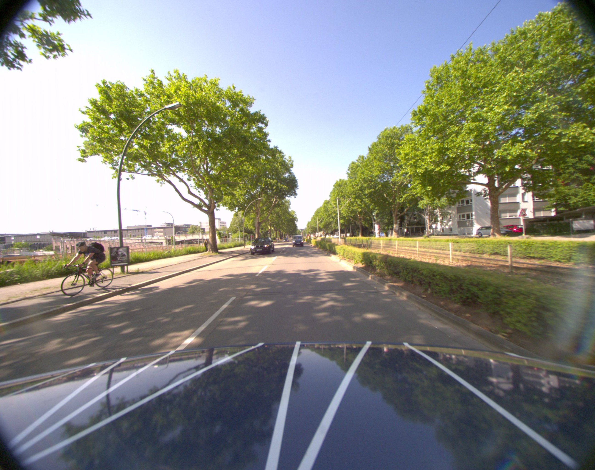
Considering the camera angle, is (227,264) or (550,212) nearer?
(227,264)

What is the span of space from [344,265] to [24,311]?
1121 cm

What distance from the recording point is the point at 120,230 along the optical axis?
1034 centimetres

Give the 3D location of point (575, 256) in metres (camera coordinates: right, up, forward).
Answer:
(9.80, -0.67, 7.38)

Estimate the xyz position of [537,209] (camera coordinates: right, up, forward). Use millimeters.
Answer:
(44470, 5230, 38822)

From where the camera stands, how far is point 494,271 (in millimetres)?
7565

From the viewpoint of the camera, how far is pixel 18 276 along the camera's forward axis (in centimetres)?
901

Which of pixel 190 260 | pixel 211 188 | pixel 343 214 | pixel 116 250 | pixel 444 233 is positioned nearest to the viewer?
pixel 116 250

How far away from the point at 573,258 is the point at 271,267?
1212cm

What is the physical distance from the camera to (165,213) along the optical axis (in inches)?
868

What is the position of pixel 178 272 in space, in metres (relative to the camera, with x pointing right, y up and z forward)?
(-6.47, -1.90, 11.29)

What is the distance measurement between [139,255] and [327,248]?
15.5 meters

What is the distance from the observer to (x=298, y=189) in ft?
142

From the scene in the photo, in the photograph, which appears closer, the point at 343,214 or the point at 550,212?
the point at 550,212

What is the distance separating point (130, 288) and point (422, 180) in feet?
95.5

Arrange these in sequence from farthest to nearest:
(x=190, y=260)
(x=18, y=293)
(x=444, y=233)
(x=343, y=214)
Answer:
(x=343, y=214), (x=444, y=233), (x=190, y=260), (x=18, y=293)

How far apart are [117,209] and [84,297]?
5.21 metres

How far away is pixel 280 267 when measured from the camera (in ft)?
37.4

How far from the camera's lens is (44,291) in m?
7.48

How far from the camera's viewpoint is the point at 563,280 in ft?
19.7

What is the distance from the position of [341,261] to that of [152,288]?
921cm

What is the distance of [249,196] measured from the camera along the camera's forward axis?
44417 mm

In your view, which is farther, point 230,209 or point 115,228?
point 230,209
